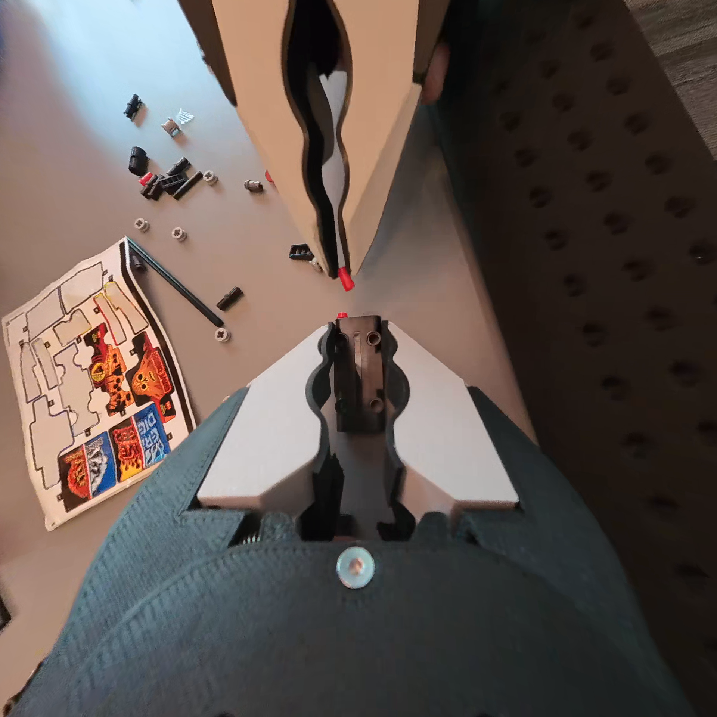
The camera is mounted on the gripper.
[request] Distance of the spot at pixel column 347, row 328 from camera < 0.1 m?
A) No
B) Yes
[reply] A
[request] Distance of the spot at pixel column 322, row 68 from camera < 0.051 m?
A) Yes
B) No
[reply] B
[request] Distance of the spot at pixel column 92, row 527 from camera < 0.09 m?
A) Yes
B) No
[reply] B
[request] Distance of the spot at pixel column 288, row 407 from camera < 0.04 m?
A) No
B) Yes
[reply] A
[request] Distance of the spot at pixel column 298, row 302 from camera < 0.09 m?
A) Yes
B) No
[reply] B
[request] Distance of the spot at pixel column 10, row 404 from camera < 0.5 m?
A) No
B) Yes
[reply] B
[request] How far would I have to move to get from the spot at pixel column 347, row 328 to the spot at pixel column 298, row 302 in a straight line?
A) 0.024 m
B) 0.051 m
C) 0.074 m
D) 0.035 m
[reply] D
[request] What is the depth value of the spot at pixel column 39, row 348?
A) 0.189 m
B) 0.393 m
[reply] A
